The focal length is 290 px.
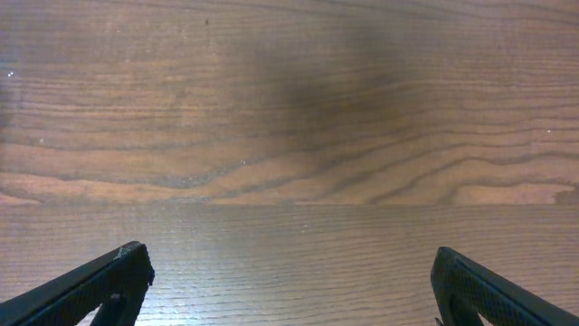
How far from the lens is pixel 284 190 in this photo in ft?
0.86

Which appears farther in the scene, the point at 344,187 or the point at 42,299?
the point at 344,187

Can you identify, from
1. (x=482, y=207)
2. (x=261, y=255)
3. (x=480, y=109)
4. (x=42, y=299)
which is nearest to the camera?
(x=42, y=299)

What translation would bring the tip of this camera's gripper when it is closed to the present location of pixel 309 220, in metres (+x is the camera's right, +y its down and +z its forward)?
(0.021, 0.017, 0.165)

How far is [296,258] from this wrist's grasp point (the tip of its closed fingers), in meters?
0.17

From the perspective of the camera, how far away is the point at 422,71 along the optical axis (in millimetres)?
297

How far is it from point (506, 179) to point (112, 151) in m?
0.37

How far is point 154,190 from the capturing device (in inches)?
10.03

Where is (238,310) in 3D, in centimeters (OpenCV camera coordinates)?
(-4.0, 12.2, 24.1)

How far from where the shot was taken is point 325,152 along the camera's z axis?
272 mm

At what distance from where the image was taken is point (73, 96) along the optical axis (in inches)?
10.46

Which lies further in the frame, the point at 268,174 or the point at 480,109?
the point at 480,109

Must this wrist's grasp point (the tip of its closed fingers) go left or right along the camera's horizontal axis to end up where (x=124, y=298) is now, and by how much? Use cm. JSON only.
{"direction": "left", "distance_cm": 4.6}

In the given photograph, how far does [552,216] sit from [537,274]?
0.187ft

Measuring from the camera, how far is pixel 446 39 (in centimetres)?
30.6

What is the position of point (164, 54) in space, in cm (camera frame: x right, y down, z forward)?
(-11.8, -10.2, 28.0)

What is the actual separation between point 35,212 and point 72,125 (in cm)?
7.9

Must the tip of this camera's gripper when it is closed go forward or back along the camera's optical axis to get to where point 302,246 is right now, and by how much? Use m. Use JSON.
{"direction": "forward", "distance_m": 0.160}

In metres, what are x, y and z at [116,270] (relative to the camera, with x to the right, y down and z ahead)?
(-0.046, 0.029, 0.079)

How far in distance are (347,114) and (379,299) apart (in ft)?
0.55

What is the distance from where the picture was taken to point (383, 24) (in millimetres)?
304

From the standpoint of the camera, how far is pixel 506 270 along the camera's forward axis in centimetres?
26.3

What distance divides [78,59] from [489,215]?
16.24 inches

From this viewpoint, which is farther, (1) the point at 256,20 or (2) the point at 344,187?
(1) the point at 256,20

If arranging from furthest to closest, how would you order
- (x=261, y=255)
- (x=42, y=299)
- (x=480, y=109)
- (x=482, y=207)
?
(x=480, y=109) → (x=482, y=207) → (x=261, y=255) → (x=42, y=299)

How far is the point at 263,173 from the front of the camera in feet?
0.87

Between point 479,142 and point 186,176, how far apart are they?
0.28 metres
